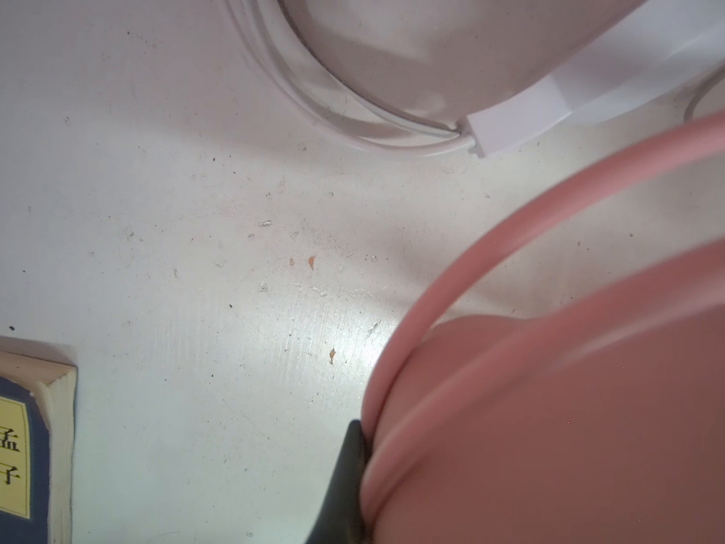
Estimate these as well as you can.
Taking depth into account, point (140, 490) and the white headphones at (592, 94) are 35.6 centimetres apart.
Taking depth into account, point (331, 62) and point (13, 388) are 26.0 centimetres apart.
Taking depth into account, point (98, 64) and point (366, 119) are 14.3 centimetres apart.
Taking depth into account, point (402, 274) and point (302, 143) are 9.6 centimetres apart.
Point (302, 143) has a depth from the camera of 17.5 centimetres.
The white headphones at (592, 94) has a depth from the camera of 11.0 centimetres.
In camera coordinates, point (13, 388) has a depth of 18.9 centimetres.
